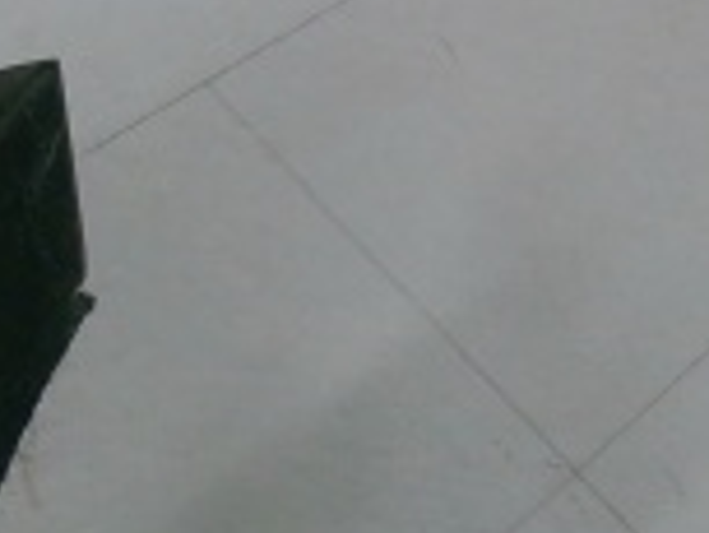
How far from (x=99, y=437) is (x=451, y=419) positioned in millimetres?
52

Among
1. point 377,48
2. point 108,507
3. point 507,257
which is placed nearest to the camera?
point 108,507

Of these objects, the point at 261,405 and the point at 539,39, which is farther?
the point at 539,39

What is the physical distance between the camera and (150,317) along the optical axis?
0.16 m

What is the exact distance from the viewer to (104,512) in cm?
14.2

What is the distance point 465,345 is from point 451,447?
0.055ft

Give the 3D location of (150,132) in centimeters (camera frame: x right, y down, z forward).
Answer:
(-3.5, -2.3, 17.5)

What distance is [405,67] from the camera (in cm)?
18.4

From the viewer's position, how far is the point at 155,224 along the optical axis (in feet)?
0.54

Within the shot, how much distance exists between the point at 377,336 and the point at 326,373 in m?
0.01

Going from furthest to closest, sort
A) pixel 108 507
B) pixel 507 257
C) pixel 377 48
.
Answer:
pixel 377 48 → pixel 507 257 → pixel 108 507

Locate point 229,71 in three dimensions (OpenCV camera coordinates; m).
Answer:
(-0.023, -0.035, 0.182)

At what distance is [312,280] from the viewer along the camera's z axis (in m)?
0.16

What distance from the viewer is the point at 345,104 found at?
17.9cm

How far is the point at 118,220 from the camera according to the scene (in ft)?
0.54

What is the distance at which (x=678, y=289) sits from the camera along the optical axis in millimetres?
162

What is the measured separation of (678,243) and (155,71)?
0.10 metres

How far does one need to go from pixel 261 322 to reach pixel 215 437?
0.02 meters

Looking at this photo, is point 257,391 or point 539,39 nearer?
point 257,391

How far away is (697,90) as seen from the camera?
0.599 ft

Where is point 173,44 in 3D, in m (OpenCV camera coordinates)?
(-0.033, -0.041, 0.185)

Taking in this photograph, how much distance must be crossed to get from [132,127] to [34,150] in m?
0.08

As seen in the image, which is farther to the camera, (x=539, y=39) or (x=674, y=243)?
(x=539, y=39)
